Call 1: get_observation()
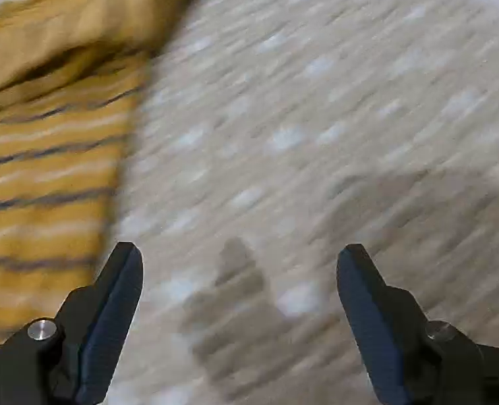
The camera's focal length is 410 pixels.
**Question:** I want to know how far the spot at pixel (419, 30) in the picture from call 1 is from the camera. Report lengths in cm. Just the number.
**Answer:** 25.6

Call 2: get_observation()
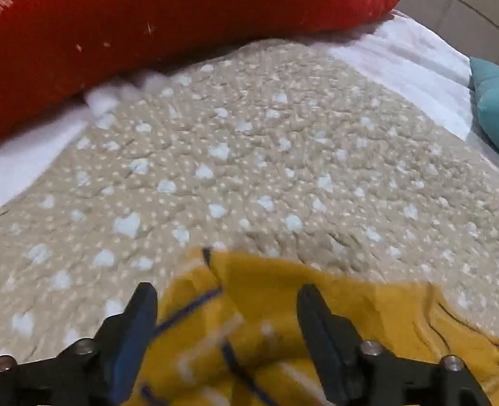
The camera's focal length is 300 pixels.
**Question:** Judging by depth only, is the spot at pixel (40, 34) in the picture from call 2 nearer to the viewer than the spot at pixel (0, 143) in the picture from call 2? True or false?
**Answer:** true

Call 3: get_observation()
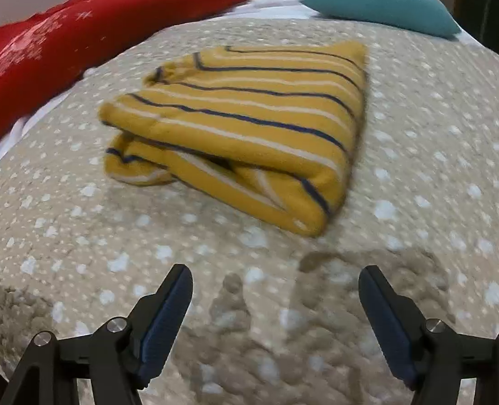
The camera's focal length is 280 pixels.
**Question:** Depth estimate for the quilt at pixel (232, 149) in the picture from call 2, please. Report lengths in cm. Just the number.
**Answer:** 24.1

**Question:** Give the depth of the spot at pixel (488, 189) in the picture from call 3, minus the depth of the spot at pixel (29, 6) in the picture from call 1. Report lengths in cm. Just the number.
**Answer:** -22.4

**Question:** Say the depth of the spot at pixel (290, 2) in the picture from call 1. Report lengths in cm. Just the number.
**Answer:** 30.5

